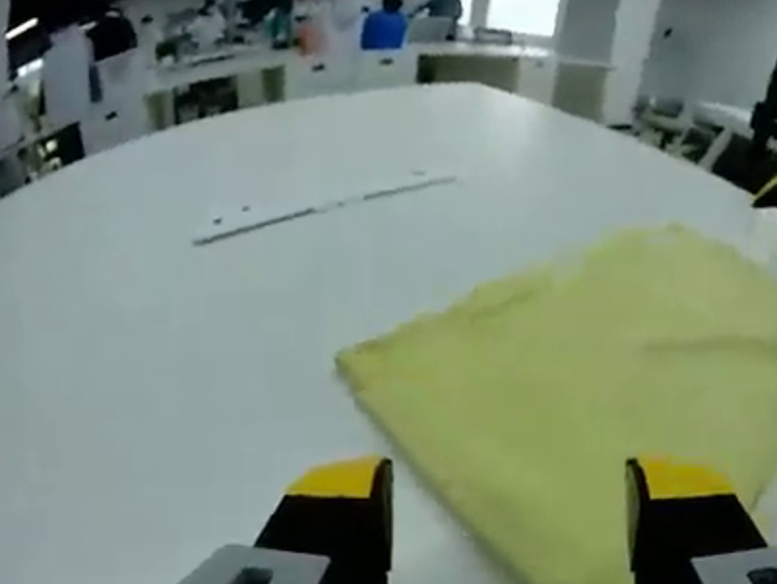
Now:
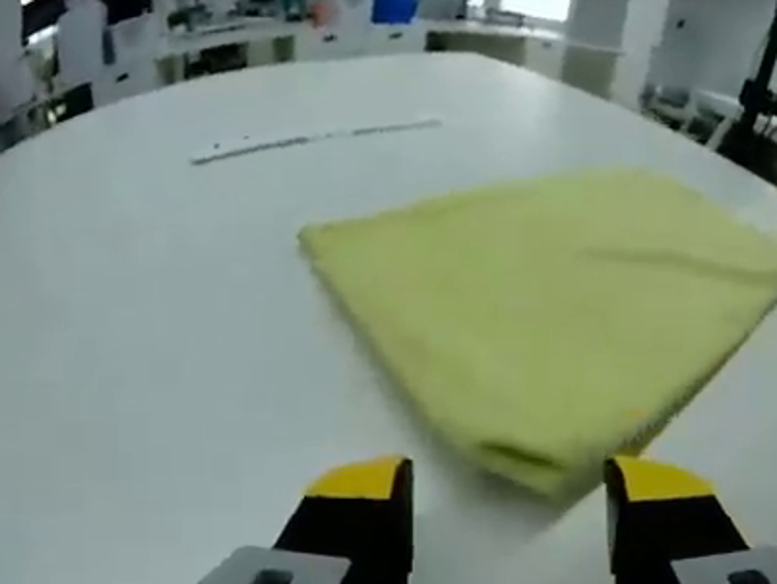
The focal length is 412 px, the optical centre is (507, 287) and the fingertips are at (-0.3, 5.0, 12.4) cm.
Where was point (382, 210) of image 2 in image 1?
[418, 312]
